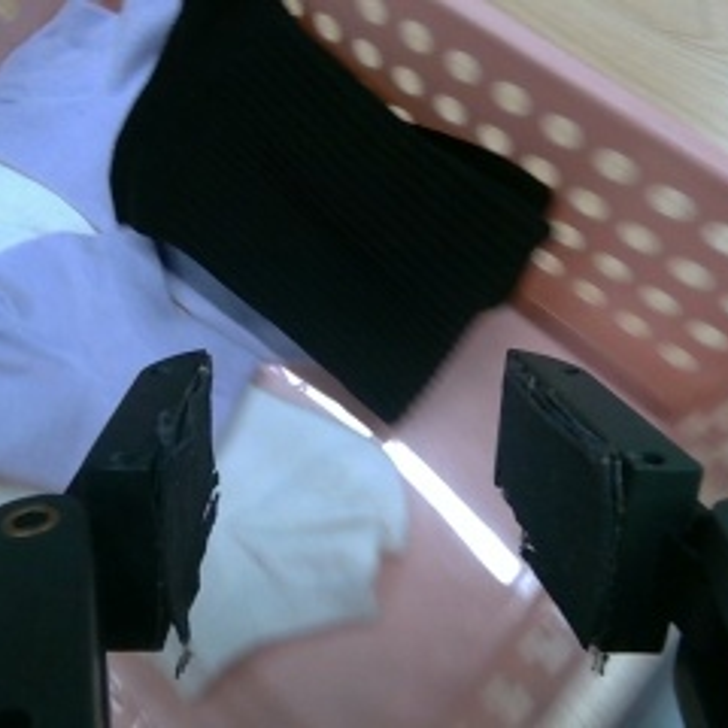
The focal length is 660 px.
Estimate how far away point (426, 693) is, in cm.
18.1
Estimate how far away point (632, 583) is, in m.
0.072
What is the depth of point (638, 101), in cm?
14.6
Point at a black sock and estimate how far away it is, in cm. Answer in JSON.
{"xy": [356, 219], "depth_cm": 17.8}
